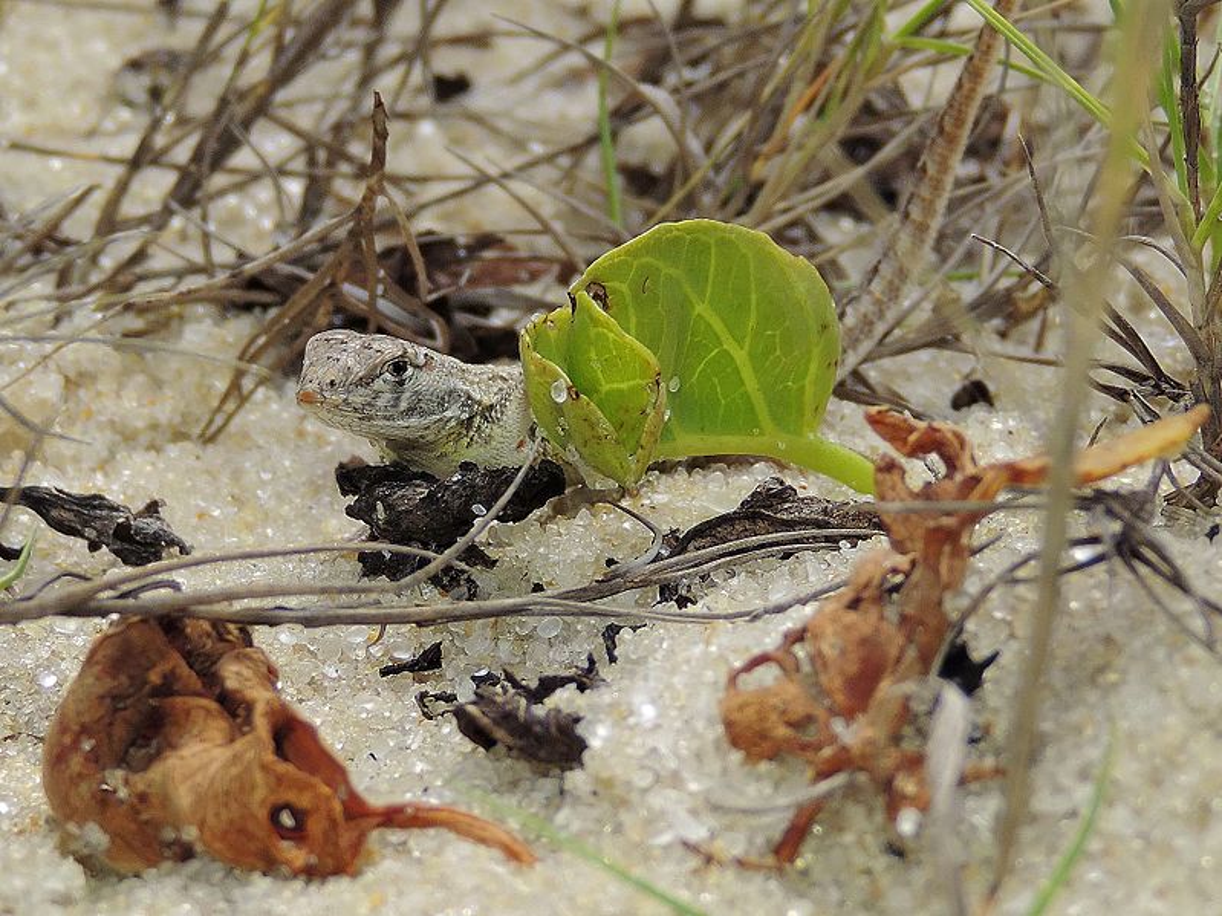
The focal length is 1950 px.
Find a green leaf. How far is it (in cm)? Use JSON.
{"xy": [699, 349], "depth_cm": 18.5}
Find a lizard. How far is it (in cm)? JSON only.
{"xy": [416, 401], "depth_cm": 18.5}
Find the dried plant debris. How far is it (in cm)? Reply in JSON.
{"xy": [208, 760], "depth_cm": 14.7}
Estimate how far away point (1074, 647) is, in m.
0.148
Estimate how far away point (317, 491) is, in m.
0.212
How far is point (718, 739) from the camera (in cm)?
14.9
